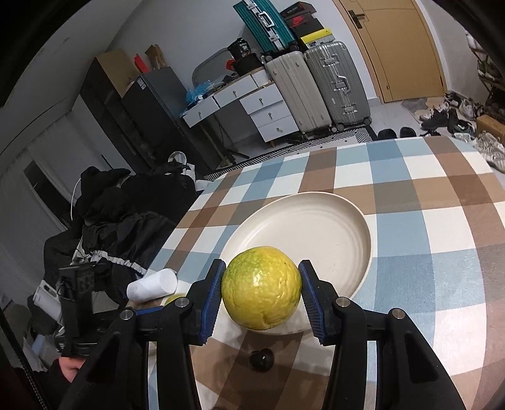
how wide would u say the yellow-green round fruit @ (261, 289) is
4.7 cm
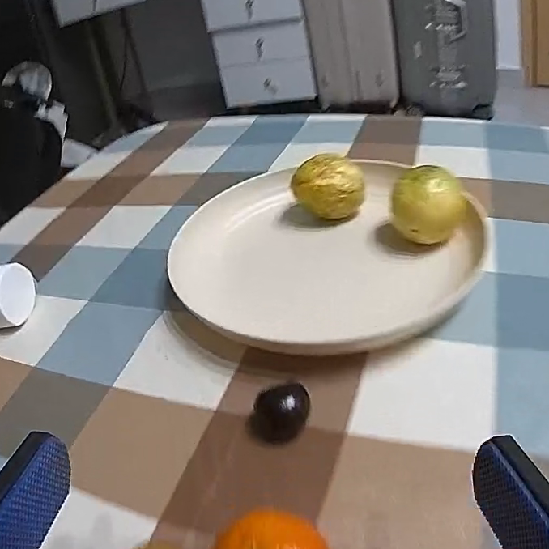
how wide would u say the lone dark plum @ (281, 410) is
2.7 cm
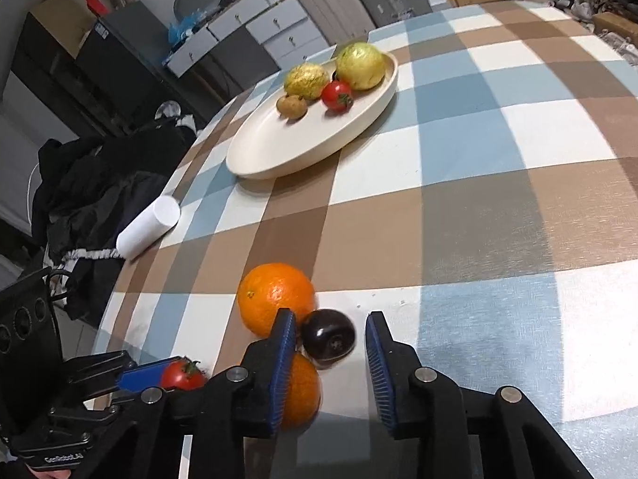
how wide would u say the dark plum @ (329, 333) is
2.5 cm
